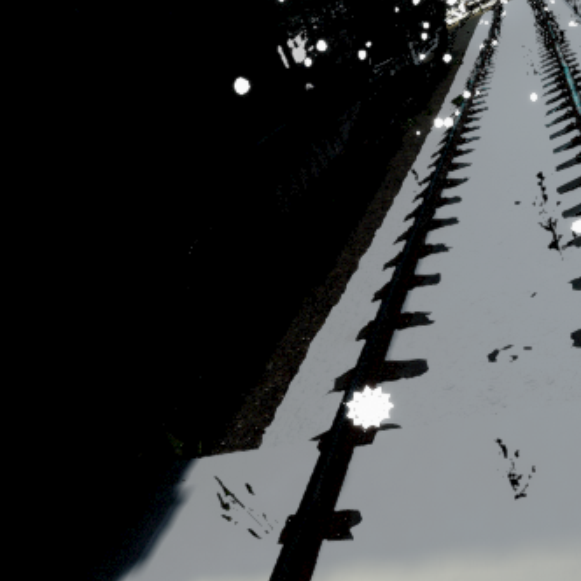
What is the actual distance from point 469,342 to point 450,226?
2660mm

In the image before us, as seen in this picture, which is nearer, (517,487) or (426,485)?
(517,487)

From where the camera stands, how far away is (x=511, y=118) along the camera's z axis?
10.0 meters

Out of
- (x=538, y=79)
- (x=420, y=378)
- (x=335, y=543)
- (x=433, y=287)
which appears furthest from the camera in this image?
(x=538, y=79)

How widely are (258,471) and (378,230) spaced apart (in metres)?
4.85

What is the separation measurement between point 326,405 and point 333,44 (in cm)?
791

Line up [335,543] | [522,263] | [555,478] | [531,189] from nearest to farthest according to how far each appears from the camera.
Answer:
[555,478] < [335,543] < [522,263] < [531,189]

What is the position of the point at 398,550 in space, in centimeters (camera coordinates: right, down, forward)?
(58, 137, 284)

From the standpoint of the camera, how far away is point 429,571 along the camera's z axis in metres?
2.64

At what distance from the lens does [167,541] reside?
3.81m

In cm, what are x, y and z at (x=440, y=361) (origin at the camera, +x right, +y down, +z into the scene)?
(118, 56, 426)

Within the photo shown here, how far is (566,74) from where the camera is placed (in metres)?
10.1

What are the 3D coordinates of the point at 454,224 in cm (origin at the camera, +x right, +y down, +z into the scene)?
(201, -79, 668)

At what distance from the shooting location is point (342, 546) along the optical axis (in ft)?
9.95

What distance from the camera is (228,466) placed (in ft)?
14.0

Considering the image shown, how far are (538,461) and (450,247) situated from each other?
3.53 metres

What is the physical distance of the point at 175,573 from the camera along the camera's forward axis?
11.4 ft

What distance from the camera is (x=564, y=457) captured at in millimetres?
2843

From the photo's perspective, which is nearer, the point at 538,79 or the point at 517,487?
the point at 517,487

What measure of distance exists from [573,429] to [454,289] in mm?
2397

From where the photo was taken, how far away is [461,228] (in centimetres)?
650

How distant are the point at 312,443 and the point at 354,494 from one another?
2.31 ft

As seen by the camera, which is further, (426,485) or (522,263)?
(522,263)
